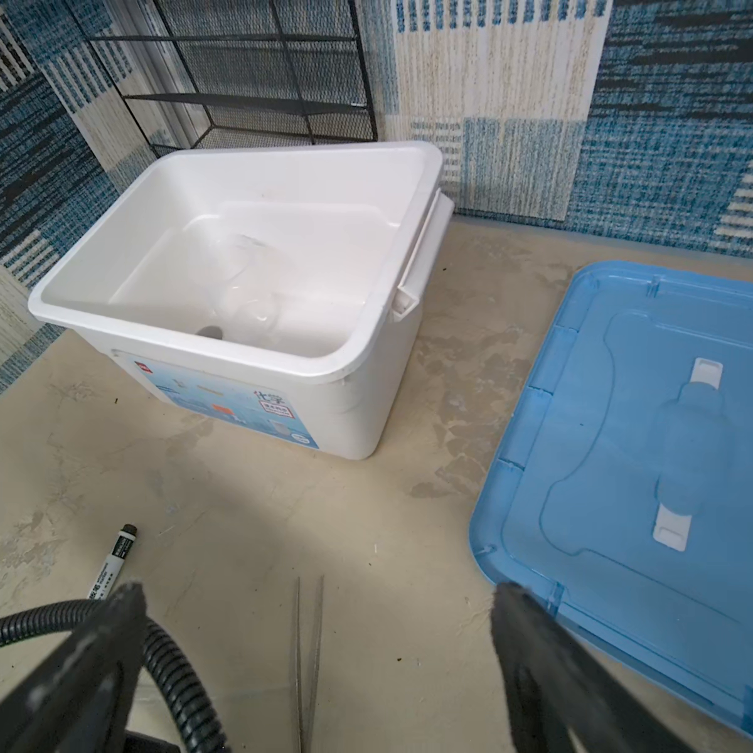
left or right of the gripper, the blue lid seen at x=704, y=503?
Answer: From what I can see, right.
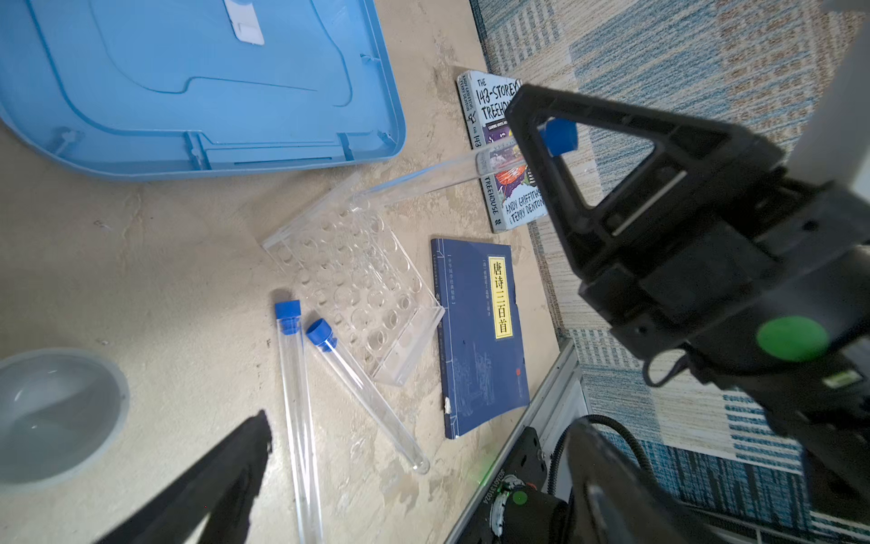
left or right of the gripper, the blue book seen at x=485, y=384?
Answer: From what I can see, right.
